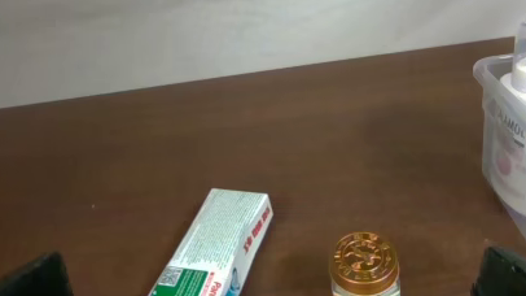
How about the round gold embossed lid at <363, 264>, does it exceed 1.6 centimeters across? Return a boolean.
True
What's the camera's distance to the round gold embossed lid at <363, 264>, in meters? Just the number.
0.238
